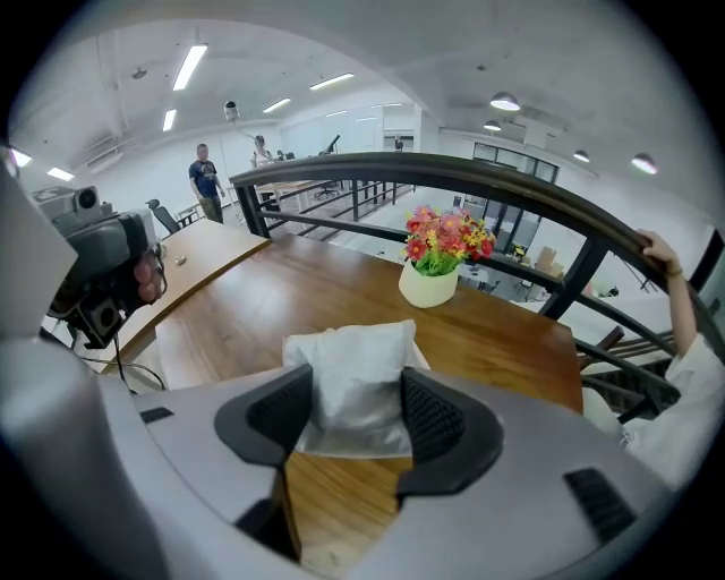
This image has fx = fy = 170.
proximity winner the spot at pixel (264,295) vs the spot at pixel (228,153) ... the spot at pixel (264,295)
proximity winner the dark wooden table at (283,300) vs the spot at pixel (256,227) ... the dark wooden table at (283,300)
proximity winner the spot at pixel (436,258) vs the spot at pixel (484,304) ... the spot at pixel (436,258)
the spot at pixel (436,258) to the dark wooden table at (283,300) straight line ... 35.6 centimetres
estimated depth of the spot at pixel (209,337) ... 32.1 centimetres
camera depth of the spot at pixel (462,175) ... 31.7 centimetres
